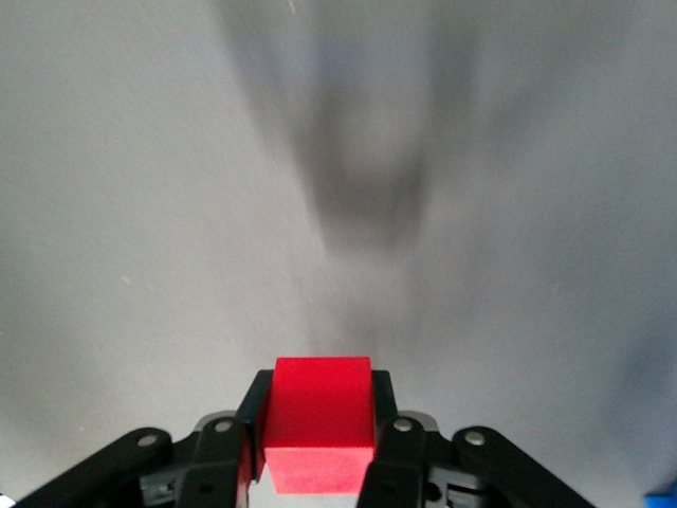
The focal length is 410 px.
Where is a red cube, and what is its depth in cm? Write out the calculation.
Pixel: (318, 423)
Endpoints: (261, 425), (376, 425)
Span in the image = 376 − 261 = 115 px
Actual span ≈ 3.5 cm
Distance from the camera = focal length × actual span ÷ span in the image = 410 × 3.5 ÷ 115 = 12.5 cm
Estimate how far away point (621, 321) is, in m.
0.217
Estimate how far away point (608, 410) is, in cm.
26.6
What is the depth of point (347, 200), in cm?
18.1
